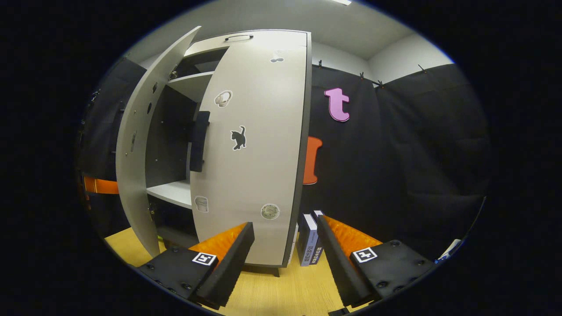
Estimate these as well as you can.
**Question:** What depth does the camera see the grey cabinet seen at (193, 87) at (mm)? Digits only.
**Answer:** 417

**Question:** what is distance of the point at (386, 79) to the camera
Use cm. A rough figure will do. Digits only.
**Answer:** 81

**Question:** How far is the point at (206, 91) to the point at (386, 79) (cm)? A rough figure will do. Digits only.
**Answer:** 143

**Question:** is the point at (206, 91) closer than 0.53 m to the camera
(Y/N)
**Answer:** Y

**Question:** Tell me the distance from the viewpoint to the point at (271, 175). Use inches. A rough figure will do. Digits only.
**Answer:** 12

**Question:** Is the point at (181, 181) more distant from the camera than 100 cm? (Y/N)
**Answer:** N

